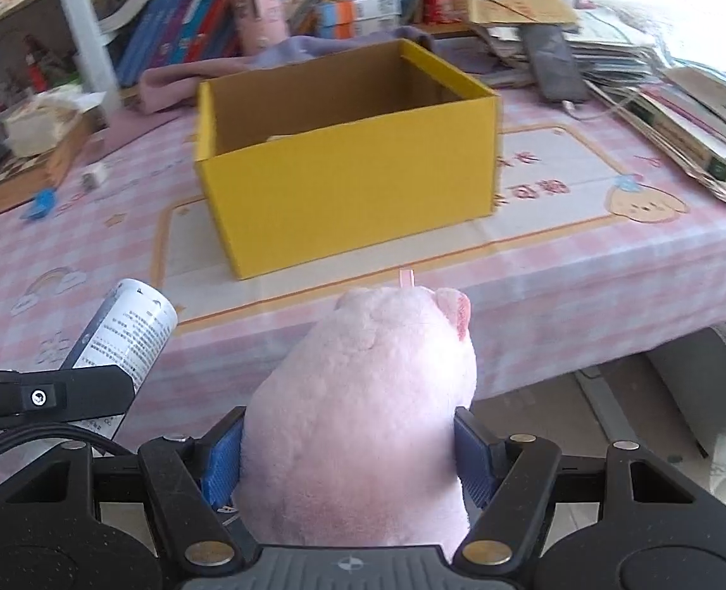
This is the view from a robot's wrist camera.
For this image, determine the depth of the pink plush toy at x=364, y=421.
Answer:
~0.111 meters
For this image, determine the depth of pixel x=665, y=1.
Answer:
~1.013 meters
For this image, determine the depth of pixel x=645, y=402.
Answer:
~1.050 meters
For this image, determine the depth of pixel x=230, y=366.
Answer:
~0.369 meters
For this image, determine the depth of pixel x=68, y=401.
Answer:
~0.126 meters
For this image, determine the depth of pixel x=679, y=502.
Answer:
~0.065 meters
